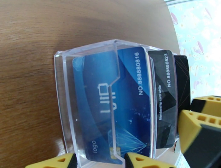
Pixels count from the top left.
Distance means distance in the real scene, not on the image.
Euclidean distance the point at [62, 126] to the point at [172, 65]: 96 mm
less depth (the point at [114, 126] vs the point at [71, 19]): The point at [114, 126]
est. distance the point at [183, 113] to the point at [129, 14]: 159 mm
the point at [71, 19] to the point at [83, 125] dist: 91 mm
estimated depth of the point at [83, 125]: 92 mm
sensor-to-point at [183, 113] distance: 109 mm
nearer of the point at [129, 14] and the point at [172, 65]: The point at [172, 65]
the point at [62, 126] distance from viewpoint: 95 mm
